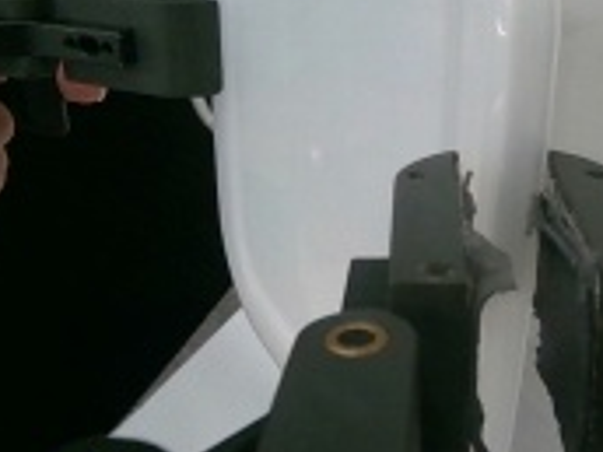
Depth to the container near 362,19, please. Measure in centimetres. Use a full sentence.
The container near 362,19 appears at a camera distance of 15.0 cm.

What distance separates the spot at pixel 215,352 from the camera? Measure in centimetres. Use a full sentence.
From where the picture was taken, the spot at pixel 215,352 is about 58.6 cm away.

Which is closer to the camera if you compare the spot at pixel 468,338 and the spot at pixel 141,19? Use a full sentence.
In the comparison between the spot at pixel 468,338 and the spot at pixel 141,19, the closer to the camera is the spot at pixel 468,338.

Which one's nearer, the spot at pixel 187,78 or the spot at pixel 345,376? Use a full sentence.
When the spot at pixel 187,78 and the spot at pixel 345,376 are compared by distance to the camera, the closer is the spot at pixel 345,376.

